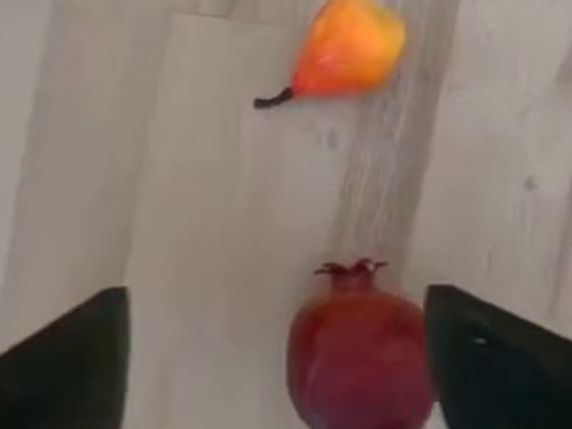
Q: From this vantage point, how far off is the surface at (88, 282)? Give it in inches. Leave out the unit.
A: 9.3
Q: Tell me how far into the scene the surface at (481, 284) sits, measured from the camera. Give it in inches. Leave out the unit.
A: 8.6
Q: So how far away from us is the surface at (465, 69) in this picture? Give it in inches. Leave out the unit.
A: 8.5
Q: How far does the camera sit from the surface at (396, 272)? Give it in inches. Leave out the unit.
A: 8.7
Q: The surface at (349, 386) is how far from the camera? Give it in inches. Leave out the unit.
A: 7.3
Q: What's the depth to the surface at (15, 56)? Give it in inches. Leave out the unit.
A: 9.3
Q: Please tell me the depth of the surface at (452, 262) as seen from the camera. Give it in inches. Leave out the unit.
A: 8.6
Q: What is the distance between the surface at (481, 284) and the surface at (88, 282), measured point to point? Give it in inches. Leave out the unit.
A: 5.3
